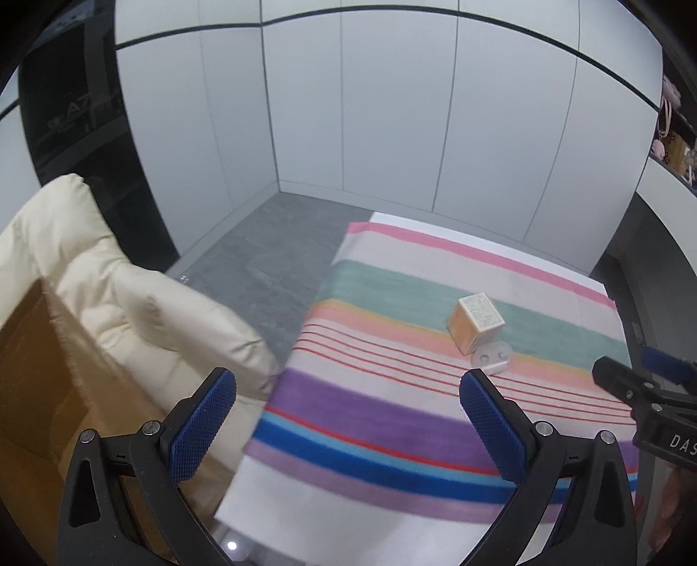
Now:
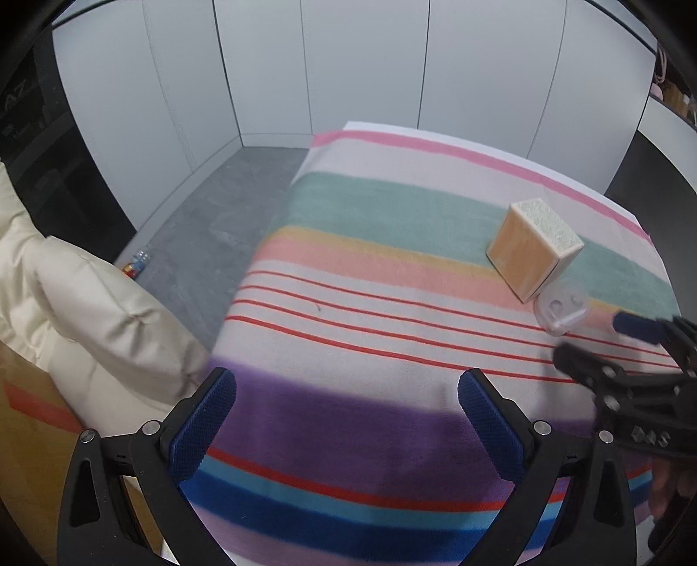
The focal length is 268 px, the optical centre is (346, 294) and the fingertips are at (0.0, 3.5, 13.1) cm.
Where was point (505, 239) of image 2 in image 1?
[456, 318]
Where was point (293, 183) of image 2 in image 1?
[334, 264]
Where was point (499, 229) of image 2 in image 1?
[453, 312]
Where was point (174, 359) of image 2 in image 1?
[266, 366]
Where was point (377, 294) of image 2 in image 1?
[378, 343]
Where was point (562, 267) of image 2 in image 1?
[488, 336]
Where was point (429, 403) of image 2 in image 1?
[402, 401]
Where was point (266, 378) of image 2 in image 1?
[316, 380]
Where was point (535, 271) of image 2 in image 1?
[468, 338]
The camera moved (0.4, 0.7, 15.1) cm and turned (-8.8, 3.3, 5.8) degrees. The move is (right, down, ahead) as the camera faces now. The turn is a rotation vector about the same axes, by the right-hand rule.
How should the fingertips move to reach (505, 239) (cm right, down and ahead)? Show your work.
Match in image 1: (456, 318)
Lens distortion: too large to triangulate
Estimated depth ≈ 16.0 cm
Right of the camera ≈ 11.1 cm
Down from the camera ≈ -3.9 cm
Offset = (right, down, depth) − fingertips = (11.1, -3.9, 16.0) − (0.0, 3.5, 13.1) = (11.1, -7.4, 2.9) cm
Between the fingers? no
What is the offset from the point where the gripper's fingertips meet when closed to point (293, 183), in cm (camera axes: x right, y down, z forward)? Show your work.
Match in image 1: (334, 264)
Lens distortion: too large to triangulate
Estimated depth ≈ 25.9 cm
Right of the camera ≈ -5.5 cm
Down from the camera ≈ -11.6 cm
Offset = (right, down, depth) − fingertips = (-5.5, -11.6, 25.9) − (0.0, 3.5, 13.1) = (-5.5, -15.1, 12.8) cm
Between the fingers? no
